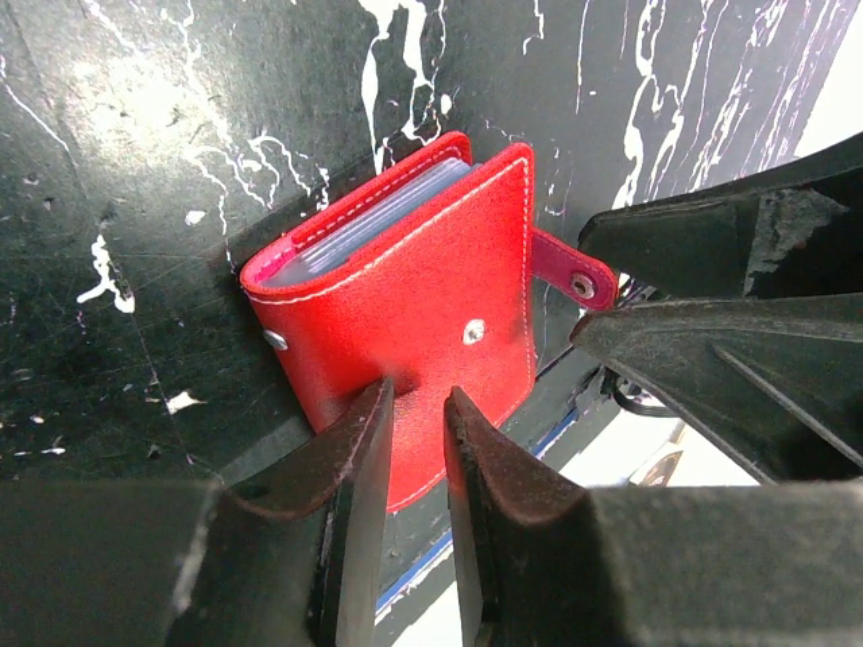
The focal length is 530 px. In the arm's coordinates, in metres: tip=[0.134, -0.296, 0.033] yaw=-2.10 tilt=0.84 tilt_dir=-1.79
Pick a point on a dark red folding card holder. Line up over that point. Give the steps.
Dark red folding card holder: at (426, 309)
Spot straight below the gripper: (411, 392)
Gap right in the image ≈ 0.004 m
Gap up in the image ≈ 0.028 m
Image right, in the arm's axes = (cos(yaw), sin(yaw)) = (cos(-2.10), sin(-2.10)) = (-0.505, -0.863)
Image up, in the arm's axes = (-sin(yaw), cos(yaw)) = (0.863, -0.505)
Move = gap right × image right + gap up × image up = 0.004 × (-0.505, -0.863) + 0.028 × (0.863, -0.505) = (0.022, -0.018) m
Target = tip + move = (0.134, -0.296) + (0.022, -0.018) = (0.156, -0.314) m
Distance to move = √(0.022² + (-0.018)²) = 0.028 m
Lined up before the move (within 0.02 m)? 0.028 ≥ 0.02, so no
